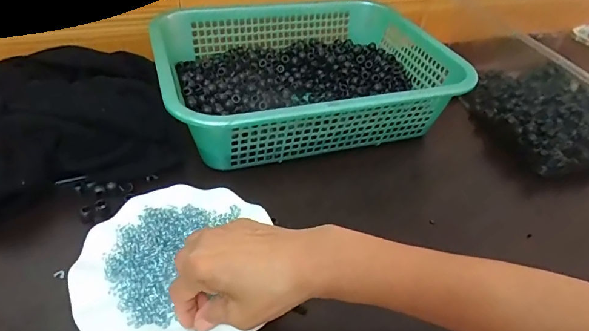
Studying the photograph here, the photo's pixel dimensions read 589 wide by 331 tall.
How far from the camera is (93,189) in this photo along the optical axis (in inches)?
16.73

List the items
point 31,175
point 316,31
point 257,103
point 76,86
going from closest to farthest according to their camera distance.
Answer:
1. point 31,175
2. point 76,86
3. point 257,103
4. point 316,31

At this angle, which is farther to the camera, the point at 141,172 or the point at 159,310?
the point at 141,172

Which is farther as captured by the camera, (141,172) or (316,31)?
(316,31)

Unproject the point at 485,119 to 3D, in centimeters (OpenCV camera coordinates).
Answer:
(27.7, -6.6, 57.0)

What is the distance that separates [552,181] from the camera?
20.82 inches

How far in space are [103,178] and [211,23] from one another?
30.0cm

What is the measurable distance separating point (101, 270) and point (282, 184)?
0.764 ft

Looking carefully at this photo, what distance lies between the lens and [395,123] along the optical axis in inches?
19.73

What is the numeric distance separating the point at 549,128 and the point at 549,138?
0.060ft

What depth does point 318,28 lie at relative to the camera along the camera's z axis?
2.149 ft

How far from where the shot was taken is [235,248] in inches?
10.61

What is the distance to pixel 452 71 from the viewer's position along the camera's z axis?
520mm

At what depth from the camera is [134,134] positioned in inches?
16.91

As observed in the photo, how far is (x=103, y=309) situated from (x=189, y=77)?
0.326 meters

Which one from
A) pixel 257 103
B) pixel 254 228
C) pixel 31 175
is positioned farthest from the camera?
pixel 257 103

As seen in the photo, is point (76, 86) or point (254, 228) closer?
point (254, 228)

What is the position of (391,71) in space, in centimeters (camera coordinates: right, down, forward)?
(14.7, -14.3, 59.5)

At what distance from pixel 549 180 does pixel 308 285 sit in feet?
1.428

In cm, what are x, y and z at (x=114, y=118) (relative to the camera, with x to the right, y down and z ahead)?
(-19.7, -5.2, 42.0)

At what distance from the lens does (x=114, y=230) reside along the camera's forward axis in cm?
36.9

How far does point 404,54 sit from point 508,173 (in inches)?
9.21

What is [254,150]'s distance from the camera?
1.477ft
